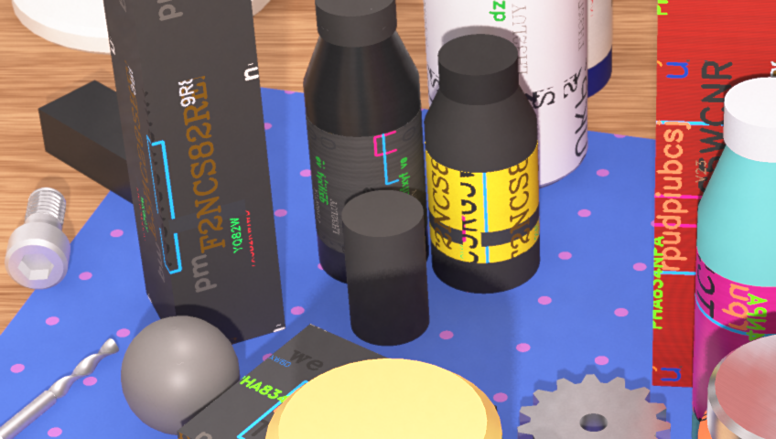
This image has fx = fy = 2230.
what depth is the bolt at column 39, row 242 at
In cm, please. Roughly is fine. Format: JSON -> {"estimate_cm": 87}
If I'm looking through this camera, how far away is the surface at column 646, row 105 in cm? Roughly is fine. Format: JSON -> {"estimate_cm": 97}
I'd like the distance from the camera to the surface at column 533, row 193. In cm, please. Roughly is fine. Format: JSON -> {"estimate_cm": 85}
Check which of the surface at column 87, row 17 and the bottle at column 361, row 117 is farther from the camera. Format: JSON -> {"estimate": "surface at column 87, row 17"}
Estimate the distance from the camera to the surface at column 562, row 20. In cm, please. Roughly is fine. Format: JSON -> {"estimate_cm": 88}
